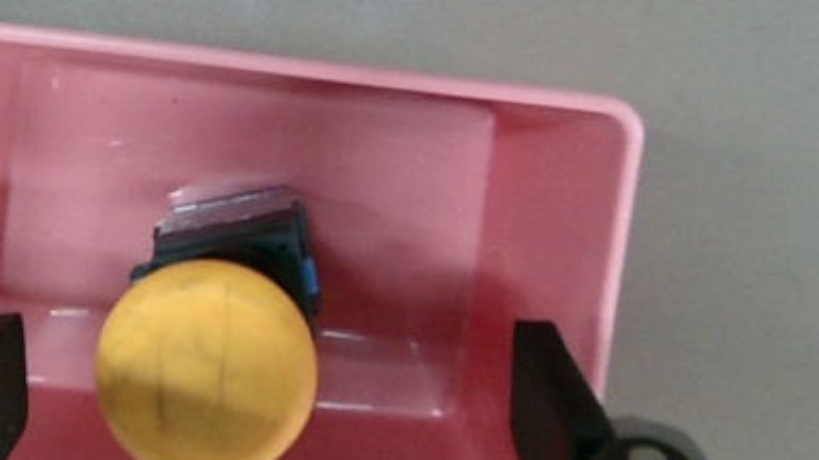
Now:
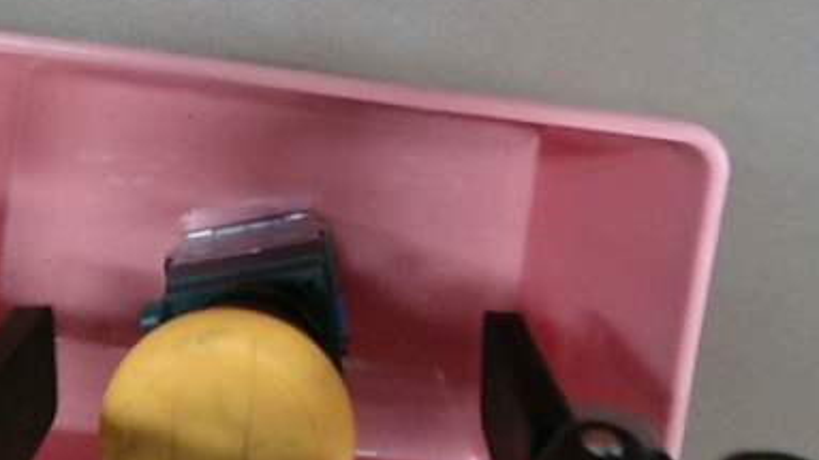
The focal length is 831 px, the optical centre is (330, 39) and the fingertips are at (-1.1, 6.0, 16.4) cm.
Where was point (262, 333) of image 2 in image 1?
[235, 279]
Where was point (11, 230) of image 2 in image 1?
[14, 207]
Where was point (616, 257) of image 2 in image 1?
[554, 221]
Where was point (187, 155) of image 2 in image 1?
[172, 137]
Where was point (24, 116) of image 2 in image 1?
[25, 103]
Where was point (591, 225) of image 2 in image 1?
[533, 193]
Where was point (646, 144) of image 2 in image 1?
[575, 116]
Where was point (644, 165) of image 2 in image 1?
[575, 136]
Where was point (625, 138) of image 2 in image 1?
[557, 111]
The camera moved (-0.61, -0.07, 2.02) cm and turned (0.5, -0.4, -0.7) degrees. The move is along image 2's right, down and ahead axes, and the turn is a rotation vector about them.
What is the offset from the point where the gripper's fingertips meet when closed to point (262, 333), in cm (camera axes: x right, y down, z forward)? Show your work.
In image 1: (235, 279)
Lens distortion: small
Corrected for the turn = (235, 279) rotated by (-0.5, 0.4, 0.7) degrees = (238, 286)
Parallax in y = 286 - 333 = -47 px
Pixels from centre = 286 - 39 = 247 px
Depth = (focal length * move down - pixels from centre * move ahead) / parallax = (831 * (-0.07) - 247 * 2.02) / (-47) = (-58.17 - 498.94) / (-47) = -557.11 / (-47) = 11.9 cm
Right of the camera = (x - centre x) * depth / focal length = (262 - 330) * 11.9 / 831 = -1.0 cm
Down from the camera = (y - centre y) * depth / focal length = (333 - 39) * 11.9 / 831 = 4.2 cm
From the fingertips = (right, down, depth) - fingertips = (-1.0, 4.2, 11.9) - (-1.1, 6.0, 16.4) = (0.1, -1.8, -4.5) cm
Between the fingers? no
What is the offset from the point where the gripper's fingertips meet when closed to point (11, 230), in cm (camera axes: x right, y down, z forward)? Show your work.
In image 1: (14, 207)
Lens distortion: small
Corrected for the turn = (14, 207) rotated by (-0.5, 0.4, 0.7) degrees = (18, 210)
Parallax in y = 210 - 230 = -20 px
Pixels from centre = 210 - 39 = 171 px
Depth = (focal length * move down - pixels from centre * move ahead) / parallax = (831 * (-0.07) - 171 * 2.02) / (-20) = (-58.17 - 345.42) / (-20) = -403.59 / (-20) = 20.2 cm
Right of the camera = (x - centre x) * depth / focal length = (11 - 330) * 20.2 / 831 = -7.8 cm
Down from the camera = (y - centre y) * depth / focal length = (230 - 39) * 20.2 / 831 = 4.6 cm
From the fingertips = (right, down, depth) - fingertips = (-7.8, 4.6, 20.2) - (-1.1, 6.0, 16.4) = (-6.7, -1.4, 3.8) cm
Between the fingers? no
